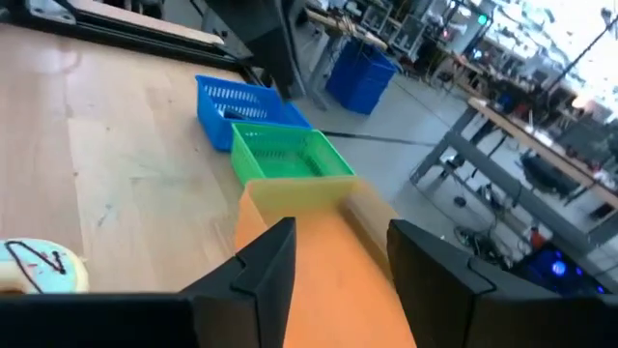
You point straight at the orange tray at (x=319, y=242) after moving 0.001 m to the left and 0.153 m down.
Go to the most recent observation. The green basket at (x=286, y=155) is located 0.370 m from the end effector's fingertips.
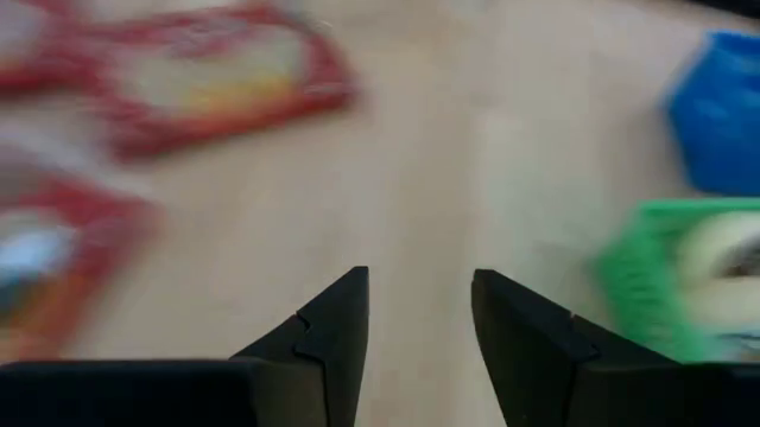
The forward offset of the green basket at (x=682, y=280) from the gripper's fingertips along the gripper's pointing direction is 0.071 m.
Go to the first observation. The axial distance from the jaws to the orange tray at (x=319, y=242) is 0.231 m.
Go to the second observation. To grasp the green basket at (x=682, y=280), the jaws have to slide right.
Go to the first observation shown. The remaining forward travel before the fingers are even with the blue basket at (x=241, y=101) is 0.414 m.
